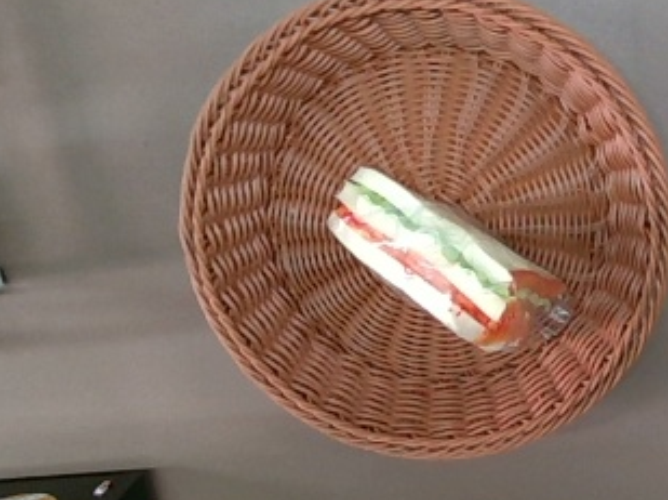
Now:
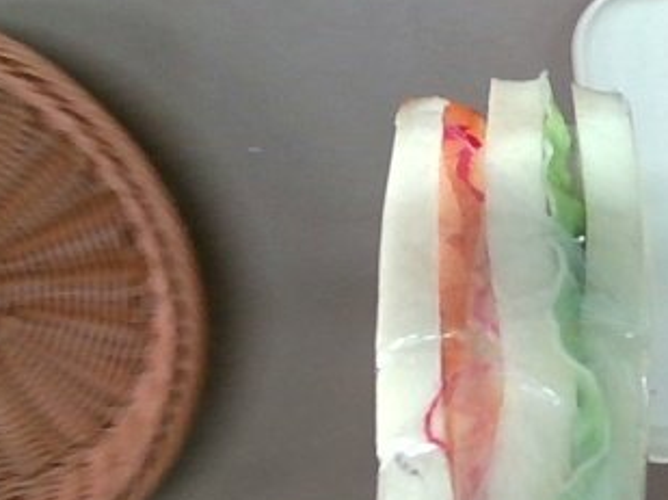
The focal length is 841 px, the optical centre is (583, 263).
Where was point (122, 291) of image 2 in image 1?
[584, 226]
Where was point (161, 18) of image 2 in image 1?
[632, 7]
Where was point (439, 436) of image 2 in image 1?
out of view
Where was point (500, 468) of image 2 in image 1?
out of view
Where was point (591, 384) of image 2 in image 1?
out of view
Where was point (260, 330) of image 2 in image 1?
out of view
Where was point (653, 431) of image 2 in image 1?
out of view
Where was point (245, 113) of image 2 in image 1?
out of view
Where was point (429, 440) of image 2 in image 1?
out of view
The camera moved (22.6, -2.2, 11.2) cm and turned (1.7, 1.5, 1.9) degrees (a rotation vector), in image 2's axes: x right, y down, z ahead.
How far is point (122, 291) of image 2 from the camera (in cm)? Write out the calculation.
Match in image 1: (584, 226)
Lens distortion: small
With the camera's turn undone = (584, 226) rotated by (-1.7, -1.5, -1.9) degrees = (561, 251)
Disparity in x = 561 - 122 = 439 px
Pixels from centre = 561 - 583 = -22 px
Depth = (focal length * move right - pixels from centre * move ahead) / disparity = (841 * 22.6 - (-22) * 11.2) / 439 = (19006.6 - (-246.4)) / 439 = 19253 / 439 = 43.9 cm
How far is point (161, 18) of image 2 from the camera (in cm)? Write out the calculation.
Match in image 1: (632, 7)
Lens distortion: small
With the camera's turn undone = (632, 7) rotated by (-1.7, -1.5, -1.9) degrees = (602, 33)
Disparity in x = 602 - 161 = 441 px
Pixels from centre = 602 - 583 = 19 px
Depth = (focal length * move right - pixels from centre * move ahead) / disparity = (841 * 22.6 - 19 * 11.2) / 441 = (19006.6 - 212.8) / 441 = 18793.8 / 441 = 42.6 cm
